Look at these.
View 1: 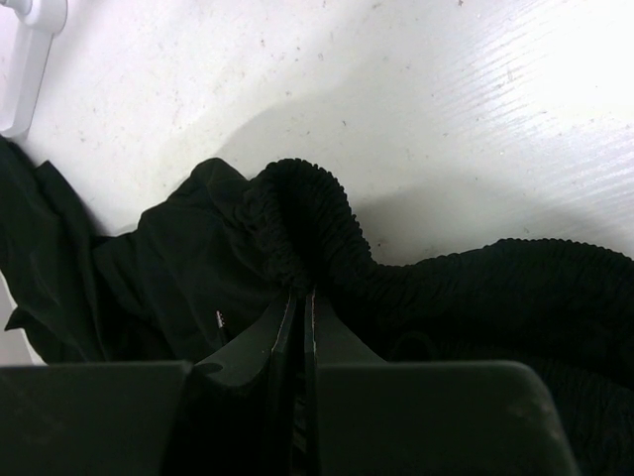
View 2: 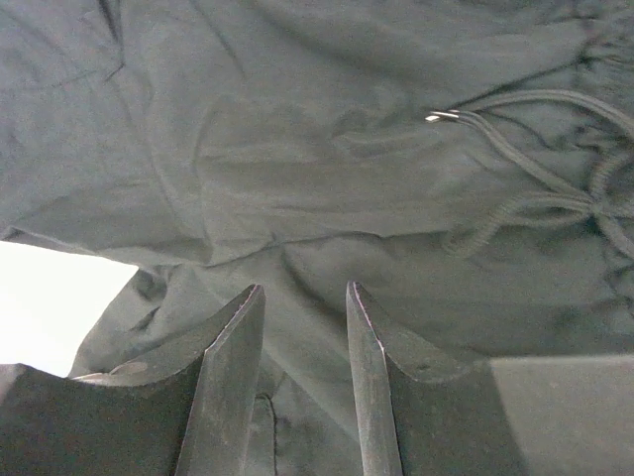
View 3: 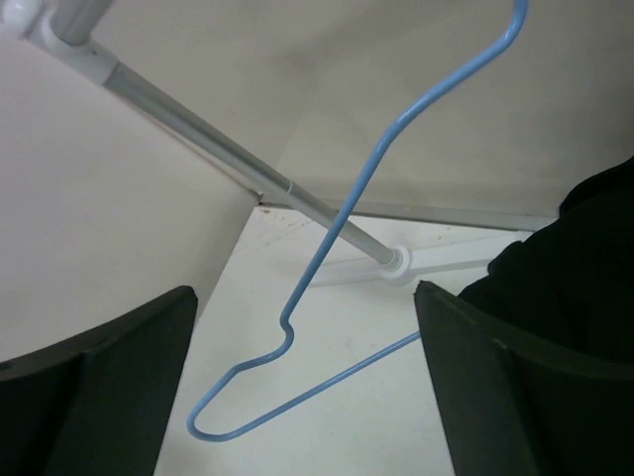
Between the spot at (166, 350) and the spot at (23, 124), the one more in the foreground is the spot at (166, 350).
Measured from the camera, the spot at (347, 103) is 0.444 m away.
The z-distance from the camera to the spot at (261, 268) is 0.811 m.
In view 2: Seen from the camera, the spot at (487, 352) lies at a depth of 0.192 m.
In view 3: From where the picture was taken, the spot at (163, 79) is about 0.597 m away.
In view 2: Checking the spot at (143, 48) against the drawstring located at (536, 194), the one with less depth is the drawstring located at (536, 194).
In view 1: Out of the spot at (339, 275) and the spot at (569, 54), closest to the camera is the spot at (339, 275).
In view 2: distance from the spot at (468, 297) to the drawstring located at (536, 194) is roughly 0.059 m
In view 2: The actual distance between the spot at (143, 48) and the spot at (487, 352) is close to 0.307 m.
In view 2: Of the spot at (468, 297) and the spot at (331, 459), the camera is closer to the spot at (468, 297).
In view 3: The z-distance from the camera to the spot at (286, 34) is 0.381 m.
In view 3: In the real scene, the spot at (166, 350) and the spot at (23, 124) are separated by 0.759 m, point to point.
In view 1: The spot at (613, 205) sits 0.176 m from the camera.
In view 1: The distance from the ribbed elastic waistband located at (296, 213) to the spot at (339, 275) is 0.029 m.
